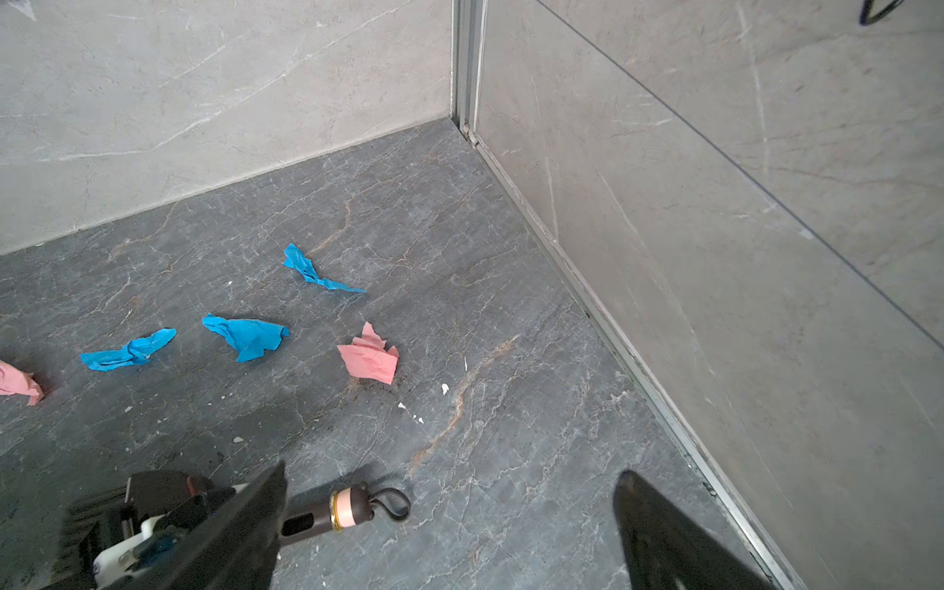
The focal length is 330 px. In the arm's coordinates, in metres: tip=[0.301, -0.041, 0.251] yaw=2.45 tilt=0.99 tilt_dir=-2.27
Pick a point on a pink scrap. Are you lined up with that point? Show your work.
Pink scrap: pixel (368, 361)
Spot straight below the gripper: (446, 494)
Gap right in the picture ≈ -0.081 m
Gap up in the picture ≈ 0.112 m
Picture right, in the arm's axes = (cos(yaw), sin(yaw)) = (cos(2.45), sin(2.45)) = (-0.770, 0.638)
Picture up, in the arm's axes = (-sin(yaw), cos(yaw)) = (-0.638, -0.770)
Move = gap right · picture right + gap up · picture up = -0.081 · (-0.770, 0.638) + 0.112 · (-0.638, -0.770) = (-0.009, -0.138) m
Goal = tip + move = (0.301, -0.041) + (-0.009, -0.138) = (0.292, -0.179) m
Length of the move = √((-0.009)² + (-0.138)²) = 0.138 m
Lined up (within 0.02 m)? 0.138 ≥ 0.02, so no
